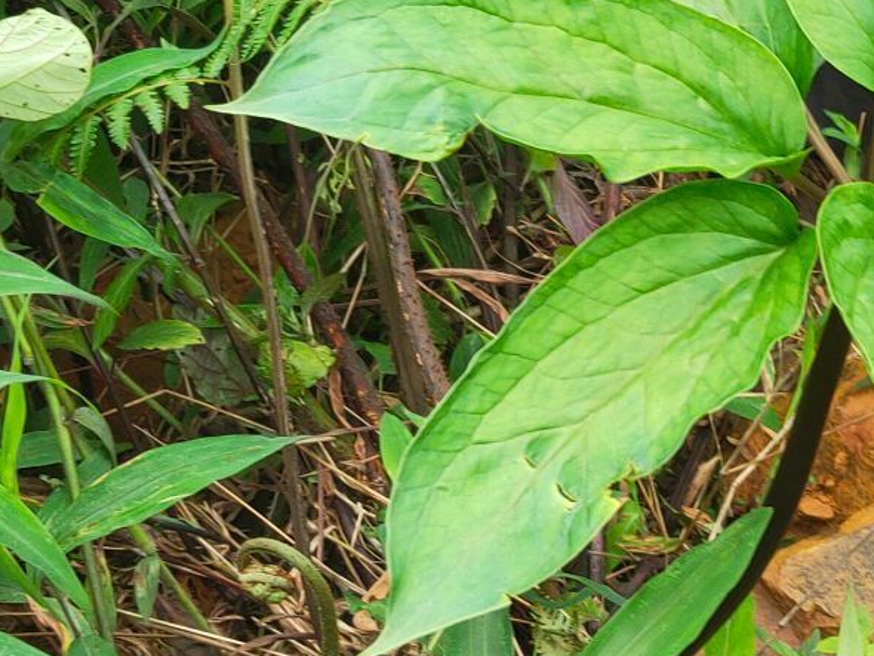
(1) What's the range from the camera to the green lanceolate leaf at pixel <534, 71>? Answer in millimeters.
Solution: Roughly 672 mm from the viewpoint.
